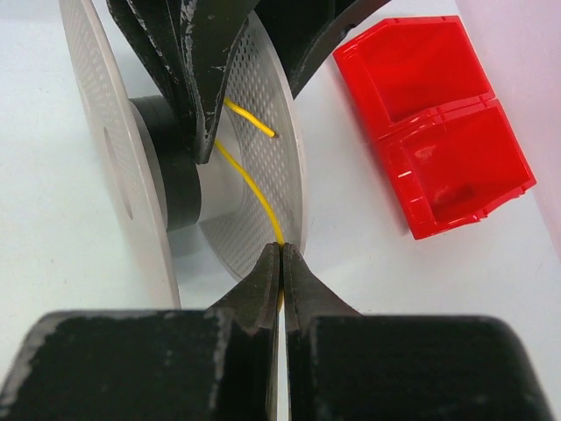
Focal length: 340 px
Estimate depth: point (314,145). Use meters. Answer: Roughly 0.389 m.
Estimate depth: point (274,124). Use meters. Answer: Roughly 0.152 m.
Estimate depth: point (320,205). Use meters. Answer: Roughly 0.373 m.
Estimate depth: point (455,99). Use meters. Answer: Roughly 0.467 m.
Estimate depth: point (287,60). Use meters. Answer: Roughly 0.144 m.
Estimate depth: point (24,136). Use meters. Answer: Roughly 0.271 m.
